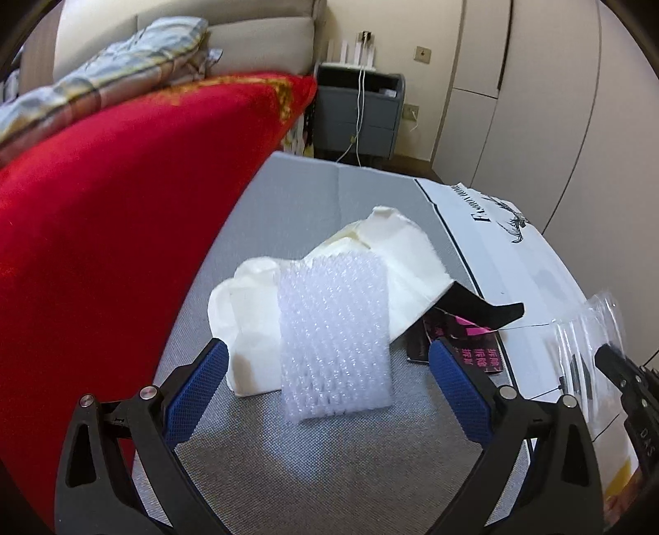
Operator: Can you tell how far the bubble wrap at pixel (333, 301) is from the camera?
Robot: ~13.5 centimetres
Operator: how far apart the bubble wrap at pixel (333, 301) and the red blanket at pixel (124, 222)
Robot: ~13.3 centimetres
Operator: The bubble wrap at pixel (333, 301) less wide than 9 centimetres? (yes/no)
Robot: yes
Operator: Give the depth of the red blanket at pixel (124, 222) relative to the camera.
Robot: ~11.1 centimetres
